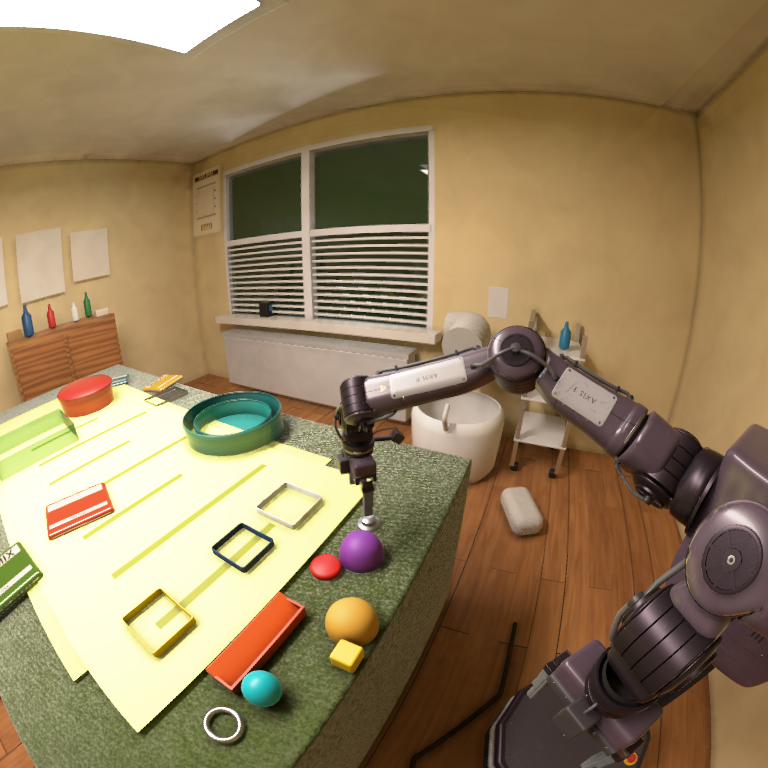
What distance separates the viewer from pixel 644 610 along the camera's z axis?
5.85 inches

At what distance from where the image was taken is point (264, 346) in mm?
3298

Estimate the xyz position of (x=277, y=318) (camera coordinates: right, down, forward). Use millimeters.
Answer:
(-1036, -637, 3281)

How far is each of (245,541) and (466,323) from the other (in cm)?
172.5

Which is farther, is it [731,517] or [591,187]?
[591,187]

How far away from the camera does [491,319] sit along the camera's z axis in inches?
97.90

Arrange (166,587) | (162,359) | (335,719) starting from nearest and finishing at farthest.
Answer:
1. (335,719)
2. (166,587)
3. (162,359)

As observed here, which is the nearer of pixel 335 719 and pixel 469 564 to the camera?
pixel 335 719

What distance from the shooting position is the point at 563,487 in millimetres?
2071

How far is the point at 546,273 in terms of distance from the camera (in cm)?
219.6

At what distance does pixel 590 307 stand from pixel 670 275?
0.669 meters

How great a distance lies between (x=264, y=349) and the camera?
10.864 feet

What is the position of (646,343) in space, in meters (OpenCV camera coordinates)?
(1.865, -0.288, 2.010)

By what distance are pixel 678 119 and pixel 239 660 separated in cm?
336.3

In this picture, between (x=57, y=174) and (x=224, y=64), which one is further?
(x=57, y=174)

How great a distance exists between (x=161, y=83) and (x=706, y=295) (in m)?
3.781

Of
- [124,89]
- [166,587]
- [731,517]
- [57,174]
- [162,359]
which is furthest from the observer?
[162,359]

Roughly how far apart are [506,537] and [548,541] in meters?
0.242

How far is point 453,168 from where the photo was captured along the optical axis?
2204 mm

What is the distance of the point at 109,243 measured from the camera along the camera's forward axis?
2.603 meters

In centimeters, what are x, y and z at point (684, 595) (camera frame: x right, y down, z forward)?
(18.7, 13.1, 13.3)

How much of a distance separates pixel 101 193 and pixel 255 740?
411.4cm

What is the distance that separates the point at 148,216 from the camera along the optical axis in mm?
2931
